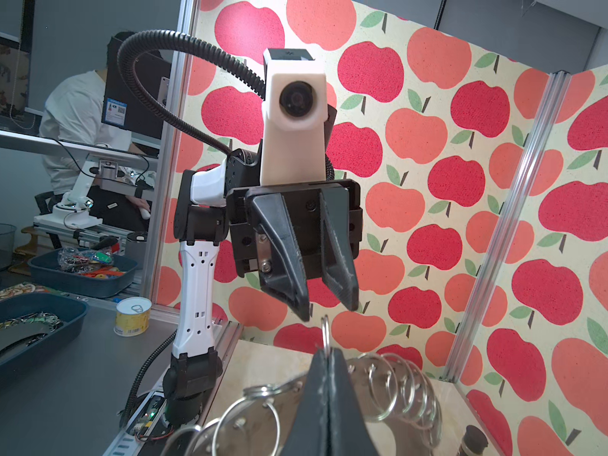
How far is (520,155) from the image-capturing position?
2.369 ft

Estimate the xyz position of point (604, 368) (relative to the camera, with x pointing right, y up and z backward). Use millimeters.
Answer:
(608, -267, -471)

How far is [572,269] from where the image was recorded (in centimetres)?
55.9

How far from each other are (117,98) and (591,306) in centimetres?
133.4

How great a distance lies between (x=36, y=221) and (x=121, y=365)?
0.890m

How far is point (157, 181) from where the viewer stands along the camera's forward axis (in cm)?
75.8

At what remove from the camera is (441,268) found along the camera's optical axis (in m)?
0.804

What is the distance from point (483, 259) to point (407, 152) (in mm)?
425

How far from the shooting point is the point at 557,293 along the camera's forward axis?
0.584 m

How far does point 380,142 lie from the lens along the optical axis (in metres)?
0.724

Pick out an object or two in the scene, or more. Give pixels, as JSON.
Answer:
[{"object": "ribbed black hose", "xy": [191, 41]}]

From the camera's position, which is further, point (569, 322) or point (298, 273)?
point (569, 322)

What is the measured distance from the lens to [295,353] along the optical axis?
2.587ft

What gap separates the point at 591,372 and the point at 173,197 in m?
1.089

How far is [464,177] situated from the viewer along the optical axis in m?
0.739

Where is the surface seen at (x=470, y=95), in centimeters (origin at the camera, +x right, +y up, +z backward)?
(48.8, 36.4, -68.9)

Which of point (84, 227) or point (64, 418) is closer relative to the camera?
point (64, 418)
